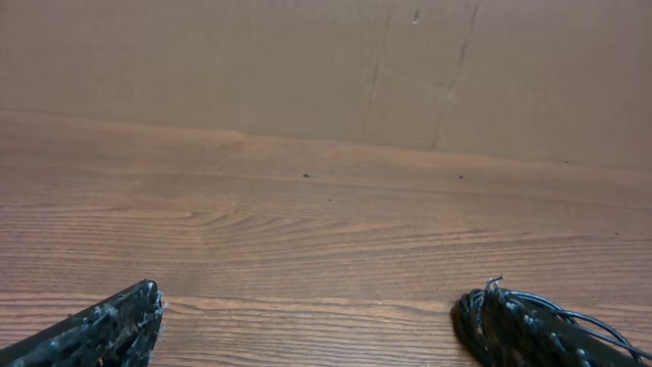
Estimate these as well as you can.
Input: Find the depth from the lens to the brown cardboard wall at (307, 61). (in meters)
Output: 0.555 meters
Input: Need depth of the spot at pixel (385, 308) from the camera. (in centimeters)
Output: 30.4 centimeters
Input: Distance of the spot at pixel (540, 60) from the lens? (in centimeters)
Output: 58.9 centimeters
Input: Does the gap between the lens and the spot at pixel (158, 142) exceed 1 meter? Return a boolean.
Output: False
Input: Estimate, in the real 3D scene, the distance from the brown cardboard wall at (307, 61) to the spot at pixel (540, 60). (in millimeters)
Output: 418 millimeters
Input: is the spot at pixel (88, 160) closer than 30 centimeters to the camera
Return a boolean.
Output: False
